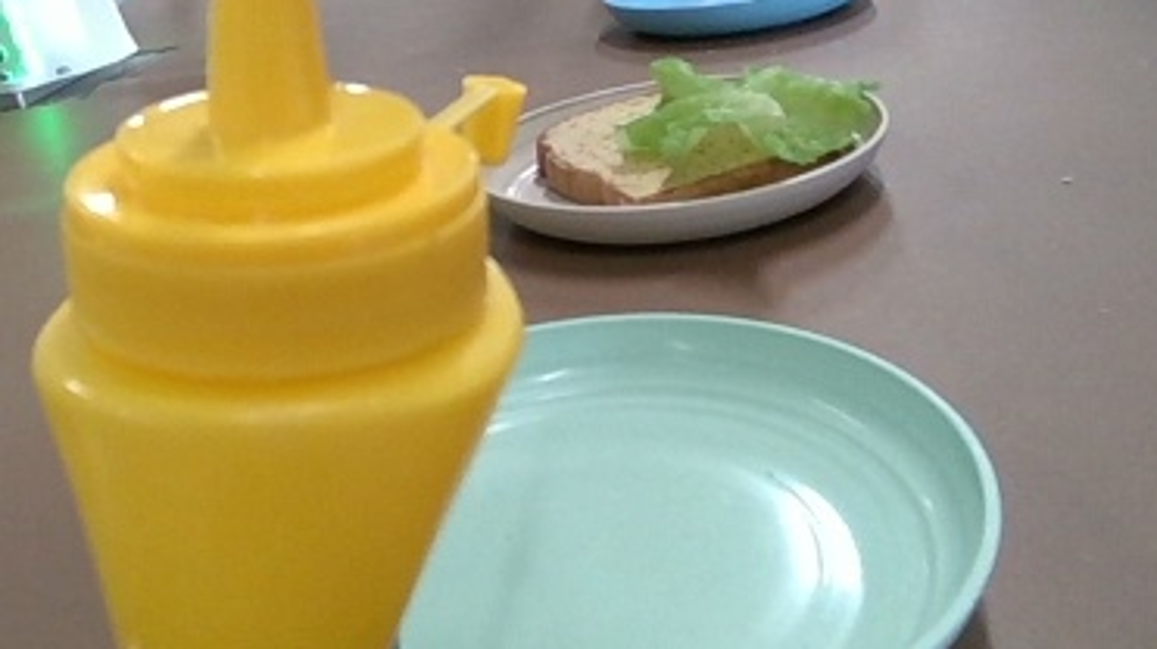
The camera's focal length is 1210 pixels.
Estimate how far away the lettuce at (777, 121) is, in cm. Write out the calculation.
Actual size ~ 10.5 cm
Edge pixels: (637, 121), (874, 121)
Apparent size = 874 - 637 = 237 px
Depth = focal length * actual size / apparent size = 1210 * 10.5 / 237 = 53.6 cm
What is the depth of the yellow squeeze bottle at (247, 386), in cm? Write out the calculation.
Actual size ~ 3.6 cm
Edge pixels: (50, 320), (466, 461)
Apparent size = sqrt((466 - 50)**2 + (461 - 320)**2) = 439 px
Depth = focal length * actual size / apparent size = 1210 * 3.6 / 439 = 9.9 cm
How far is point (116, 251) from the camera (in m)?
0.093
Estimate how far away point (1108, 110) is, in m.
0.578
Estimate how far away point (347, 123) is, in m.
0.100
